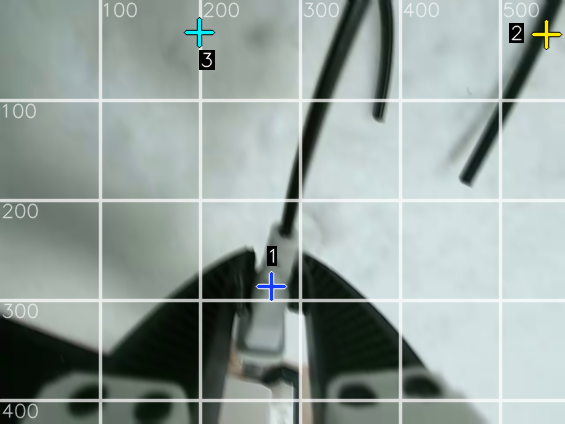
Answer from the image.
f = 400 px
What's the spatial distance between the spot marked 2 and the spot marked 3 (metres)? 0.120 meters
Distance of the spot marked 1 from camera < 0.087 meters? no
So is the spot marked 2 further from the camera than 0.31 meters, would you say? no
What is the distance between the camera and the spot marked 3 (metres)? 0.143 meters
